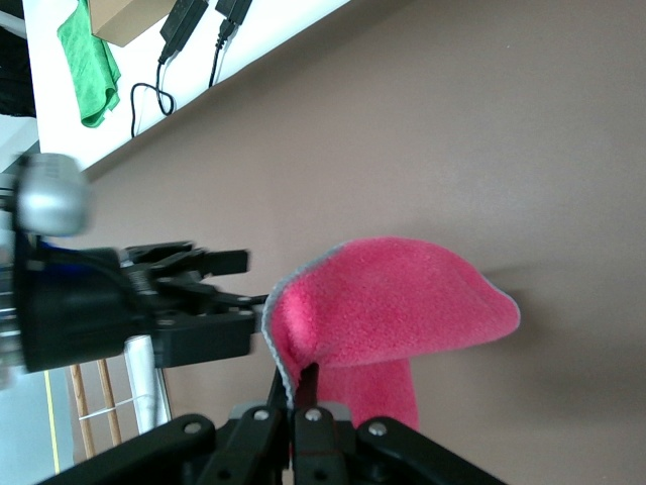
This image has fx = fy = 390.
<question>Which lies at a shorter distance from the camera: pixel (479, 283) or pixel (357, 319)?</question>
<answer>Pixel (357, 319) is the nearer one.</answer>
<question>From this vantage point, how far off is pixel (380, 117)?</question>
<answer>Roughly 545mm from the viewpoint.</answer>
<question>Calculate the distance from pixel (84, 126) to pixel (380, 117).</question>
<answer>About 845mm, straight-line.</answer>
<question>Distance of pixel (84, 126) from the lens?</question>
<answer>About 1000mm from the camera.</answer>
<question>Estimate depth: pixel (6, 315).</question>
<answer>225mm.</answer>
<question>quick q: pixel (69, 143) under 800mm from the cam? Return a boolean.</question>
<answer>False</answer>
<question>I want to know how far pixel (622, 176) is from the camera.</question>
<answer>396mm, roughly.</answer>
